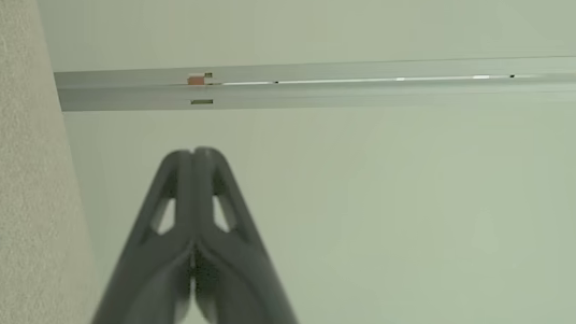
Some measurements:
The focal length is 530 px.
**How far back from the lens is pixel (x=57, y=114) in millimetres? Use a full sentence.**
The distance between the lens and pixel (x=57, y=114) is 448 mm.

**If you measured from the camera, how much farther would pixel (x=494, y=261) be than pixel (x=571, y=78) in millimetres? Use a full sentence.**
Behind pixel (x=571, y=78), at a greater camera distance, sits pixel (x=494, y=261), by 196 mm.

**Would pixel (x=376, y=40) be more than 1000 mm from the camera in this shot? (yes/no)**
no

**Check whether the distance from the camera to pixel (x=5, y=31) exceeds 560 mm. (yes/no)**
no

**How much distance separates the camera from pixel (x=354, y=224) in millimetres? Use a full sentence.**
Relative to the camera, pixel (x=354, y=224) sits at a depth of 937 mm.

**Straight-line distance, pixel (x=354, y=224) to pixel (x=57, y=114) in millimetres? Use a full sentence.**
In the real scene, pixel (x=354, y=224) and pixel (x=57, y=114) are separated by 600 mm, point to point.

